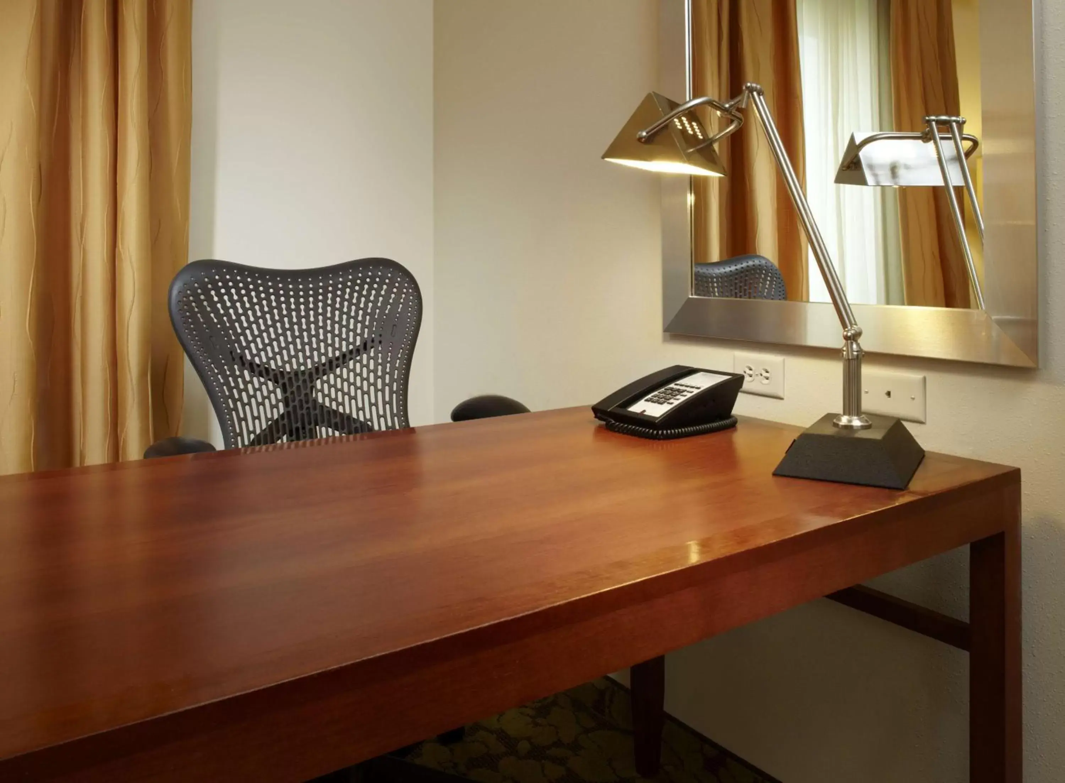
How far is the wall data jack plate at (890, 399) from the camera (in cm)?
133.5
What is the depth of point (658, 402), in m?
1.40
